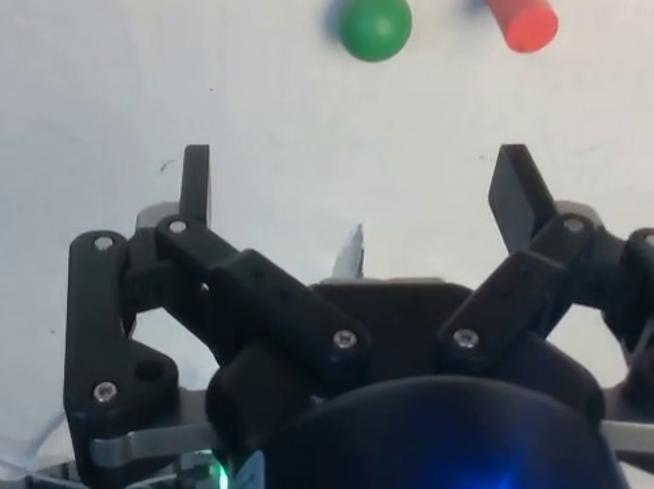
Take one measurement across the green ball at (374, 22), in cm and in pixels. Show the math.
Real size ≈ 4.1 cm
Edge pixels: (340, 22), (411, 22)
Size in pixels = 411 - 340 = 71 px
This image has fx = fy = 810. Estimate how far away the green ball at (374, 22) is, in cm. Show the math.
Distance from the camera = focal length * real size / size in pixels = 810 * 4.1 / 71 = 46.8 cm
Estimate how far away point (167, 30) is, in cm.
50.8
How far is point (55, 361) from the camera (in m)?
0.745
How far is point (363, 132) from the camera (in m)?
0.568
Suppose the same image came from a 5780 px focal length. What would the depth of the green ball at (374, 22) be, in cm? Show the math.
Distance from the camera = focal length * real size / size in pixels = 5780 * 4.1 / 71 = 333.8 cm
